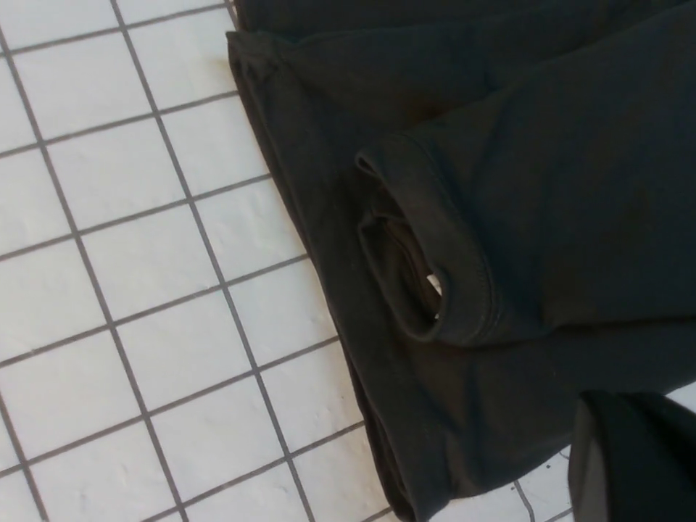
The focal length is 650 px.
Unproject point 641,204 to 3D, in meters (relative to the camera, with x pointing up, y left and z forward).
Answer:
(0.026, -0.134, 0.294)

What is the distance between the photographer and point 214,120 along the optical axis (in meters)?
0.29

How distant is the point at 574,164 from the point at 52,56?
228 millimetres

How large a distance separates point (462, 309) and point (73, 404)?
0.16 m

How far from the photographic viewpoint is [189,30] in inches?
11.65

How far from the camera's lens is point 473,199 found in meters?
0.28

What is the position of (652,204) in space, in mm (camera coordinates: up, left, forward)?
(26, -140, 295)

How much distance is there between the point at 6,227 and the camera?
0.27 m

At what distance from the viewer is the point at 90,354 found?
27.2cm

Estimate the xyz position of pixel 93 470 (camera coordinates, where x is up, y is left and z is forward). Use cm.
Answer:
(-8.4, 10.1, 26.7)

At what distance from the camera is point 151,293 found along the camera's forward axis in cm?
28.0

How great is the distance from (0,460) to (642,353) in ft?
0.90

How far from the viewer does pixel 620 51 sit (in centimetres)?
30.2

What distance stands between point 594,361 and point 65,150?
24.4cm

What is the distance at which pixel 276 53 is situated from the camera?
29.2 centimetres

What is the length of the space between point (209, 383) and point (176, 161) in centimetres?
9.7

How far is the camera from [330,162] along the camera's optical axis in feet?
0.97

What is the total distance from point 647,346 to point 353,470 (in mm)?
146
